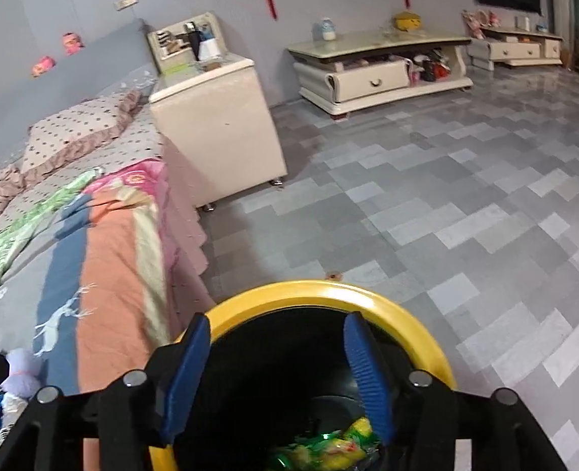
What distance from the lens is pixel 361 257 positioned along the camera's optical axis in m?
1.034

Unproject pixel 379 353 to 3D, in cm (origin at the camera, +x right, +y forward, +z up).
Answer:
(2.8, 8.9, -3.7)

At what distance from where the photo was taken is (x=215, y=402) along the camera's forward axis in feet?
1.030

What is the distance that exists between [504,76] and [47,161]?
12.323 ft

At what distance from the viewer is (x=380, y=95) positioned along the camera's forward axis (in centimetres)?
183.1

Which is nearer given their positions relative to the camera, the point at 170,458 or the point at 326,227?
the point at 170,458

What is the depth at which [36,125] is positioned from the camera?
1.366 metres

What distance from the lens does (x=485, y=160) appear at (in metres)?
1.280

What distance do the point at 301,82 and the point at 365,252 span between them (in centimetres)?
168.2

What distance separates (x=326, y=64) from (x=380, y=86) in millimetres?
389

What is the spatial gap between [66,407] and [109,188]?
738 millimetres

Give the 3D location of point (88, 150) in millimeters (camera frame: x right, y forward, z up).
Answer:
(-1064, 1349, 458)

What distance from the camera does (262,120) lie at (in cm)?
124.2

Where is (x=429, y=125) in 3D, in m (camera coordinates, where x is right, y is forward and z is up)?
(0.840, 1.639, 0.656)

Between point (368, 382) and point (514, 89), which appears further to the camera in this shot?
point (514, 89)

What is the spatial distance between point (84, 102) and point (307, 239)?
1.586 meters

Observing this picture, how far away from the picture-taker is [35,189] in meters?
1.225

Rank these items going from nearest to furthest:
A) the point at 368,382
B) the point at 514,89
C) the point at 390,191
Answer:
1. the point at 368,382
2. the point at 390,191
3. the point at 514,89

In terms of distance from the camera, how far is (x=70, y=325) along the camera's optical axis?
0.368 meters

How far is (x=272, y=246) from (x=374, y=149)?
0.799 metres

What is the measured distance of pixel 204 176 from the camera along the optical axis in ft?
4.296

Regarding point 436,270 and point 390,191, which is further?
point 390,191

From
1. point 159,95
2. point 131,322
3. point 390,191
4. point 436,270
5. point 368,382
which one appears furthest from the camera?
point 390,191
